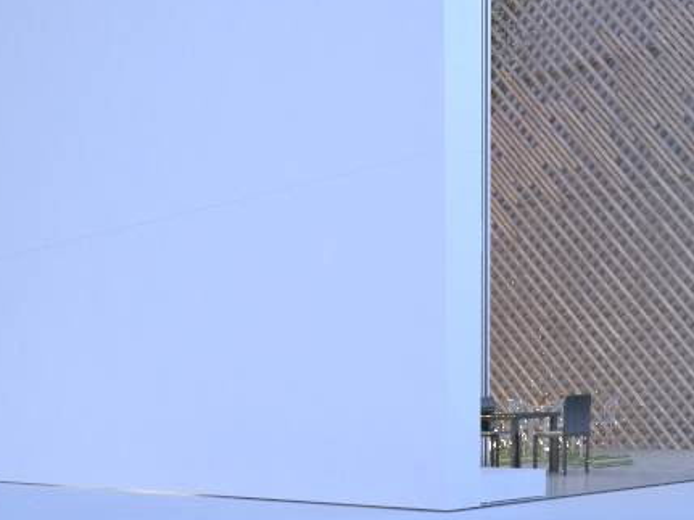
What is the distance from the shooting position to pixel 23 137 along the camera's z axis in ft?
28.6

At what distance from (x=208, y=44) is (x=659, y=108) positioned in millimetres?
3735

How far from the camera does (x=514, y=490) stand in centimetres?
607

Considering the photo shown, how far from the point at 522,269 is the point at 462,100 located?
468cm

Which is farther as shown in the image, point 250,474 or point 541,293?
point 541,293

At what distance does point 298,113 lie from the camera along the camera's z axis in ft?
21.7

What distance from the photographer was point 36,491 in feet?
26.8

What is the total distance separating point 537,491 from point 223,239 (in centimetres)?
203

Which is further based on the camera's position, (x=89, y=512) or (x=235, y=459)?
(x=235, y=459)

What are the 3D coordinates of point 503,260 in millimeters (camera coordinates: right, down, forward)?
(1141, 22, 10619)

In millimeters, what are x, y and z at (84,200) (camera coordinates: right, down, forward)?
(-1470, -310, 8160)

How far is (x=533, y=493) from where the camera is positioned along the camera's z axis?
615 cm

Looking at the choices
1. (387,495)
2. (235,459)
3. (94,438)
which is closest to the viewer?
(387,495)

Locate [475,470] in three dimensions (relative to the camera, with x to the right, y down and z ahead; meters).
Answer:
(0.56, 0.84, 5.85)

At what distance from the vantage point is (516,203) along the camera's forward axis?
10567 mm

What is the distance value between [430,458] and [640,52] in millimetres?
4798

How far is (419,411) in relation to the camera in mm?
5902

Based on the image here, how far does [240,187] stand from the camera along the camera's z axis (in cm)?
695

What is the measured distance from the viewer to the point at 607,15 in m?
10.2

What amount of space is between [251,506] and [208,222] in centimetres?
146

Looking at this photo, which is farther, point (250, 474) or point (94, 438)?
point (94, 438)

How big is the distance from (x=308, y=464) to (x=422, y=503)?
2.71 ft

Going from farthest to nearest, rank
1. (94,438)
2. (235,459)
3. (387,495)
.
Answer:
(94,438) → (235,459) → (387,495)
